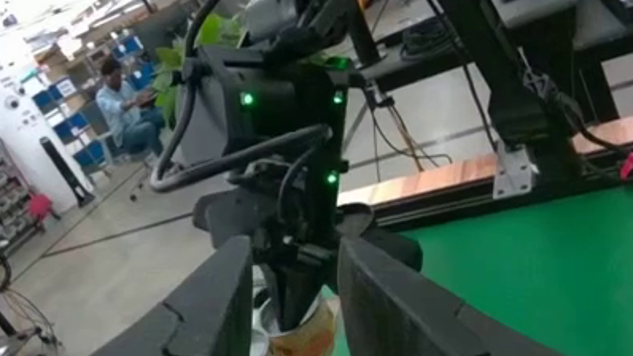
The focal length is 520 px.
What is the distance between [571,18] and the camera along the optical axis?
99.0 centimetres

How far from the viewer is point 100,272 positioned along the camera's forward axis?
3.650m

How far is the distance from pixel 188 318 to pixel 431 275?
0.684 metres

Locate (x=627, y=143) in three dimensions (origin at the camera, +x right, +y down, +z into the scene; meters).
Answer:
(0.422, -0.047, 0.761)

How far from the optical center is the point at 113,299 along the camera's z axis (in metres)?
3.123

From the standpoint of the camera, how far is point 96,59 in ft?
16.487

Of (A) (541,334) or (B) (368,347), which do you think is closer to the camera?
(B) (368,347)

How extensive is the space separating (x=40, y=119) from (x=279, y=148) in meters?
5.323

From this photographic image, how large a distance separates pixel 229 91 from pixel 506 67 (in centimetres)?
42.4

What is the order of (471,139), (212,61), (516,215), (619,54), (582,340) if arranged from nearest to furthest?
1. (212,61)
2. (582,340)
3. (516,215)
4. (619,54)
5. (471,139)

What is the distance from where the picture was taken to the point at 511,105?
2.167 feet

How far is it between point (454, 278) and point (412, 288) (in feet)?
2.110

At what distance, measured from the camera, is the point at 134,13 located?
16.596 ft

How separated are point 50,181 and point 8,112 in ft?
2.629

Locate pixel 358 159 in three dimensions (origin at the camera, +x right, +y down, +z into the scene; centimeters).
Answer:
(24.5, -11.2, 319.3)

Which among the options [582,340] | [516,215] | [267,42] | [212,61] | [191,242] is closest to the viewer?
[212,61]

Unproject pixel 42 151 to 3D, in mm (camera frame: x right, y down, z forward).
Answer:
(-2758, -262, 4866)

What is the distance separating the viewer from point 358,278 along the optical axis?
9.1 centimetres

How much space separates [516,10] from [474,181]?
0.396 m

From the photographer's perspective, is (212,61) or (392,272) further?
(212,61)

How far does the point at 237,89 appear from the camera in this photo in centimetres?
30.9

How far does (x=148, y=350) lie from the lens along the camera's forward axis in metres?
0.059

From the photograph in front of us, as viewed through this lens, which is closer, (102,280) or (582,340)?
(582,340)
